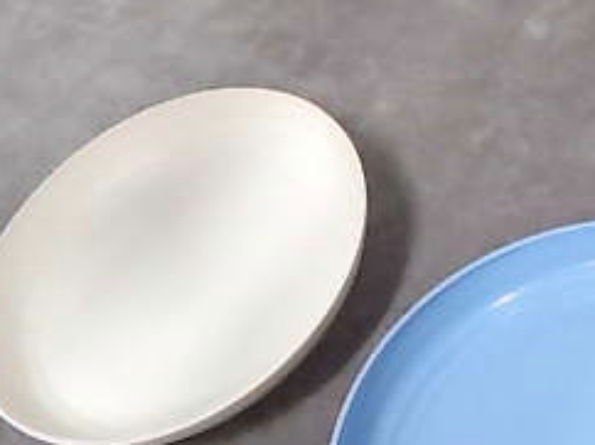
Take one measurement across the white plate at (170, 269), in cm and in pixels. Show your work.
Actual size ≈ 19.7 cm
Edge pixels: (14, 427), (325, 116)
Apparent size = √((325 − 14)² + (427 − 116)²) = 440 px
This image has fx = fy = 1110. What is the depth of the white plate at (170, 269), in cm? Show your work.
Depth = focal length × actual size / apparent size = 1110 × 19.7 / 440 = 49.7 cm
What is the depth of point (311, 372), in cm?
46.1
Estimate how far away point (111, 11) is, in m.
0.682
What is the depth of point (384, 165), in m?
0.519
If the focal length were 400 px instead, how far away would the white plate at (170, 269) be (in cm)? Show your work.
Depth = focal length × actual size / apparent size = 400 × 19.7 / 440 = 17.9 cm
